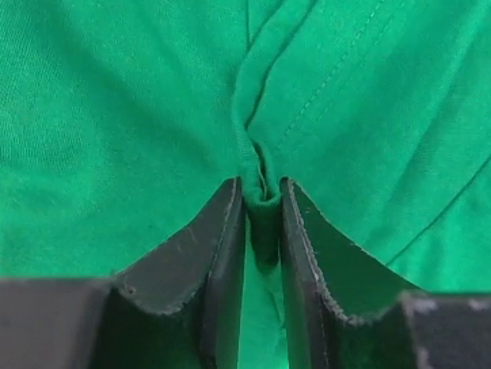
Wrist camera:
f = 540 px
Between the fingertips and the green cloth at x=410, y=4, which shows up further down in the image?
The fingertips

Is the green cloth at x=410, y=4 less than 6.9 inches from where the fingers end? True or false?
True

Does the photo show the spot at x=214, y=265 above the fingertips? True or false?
False

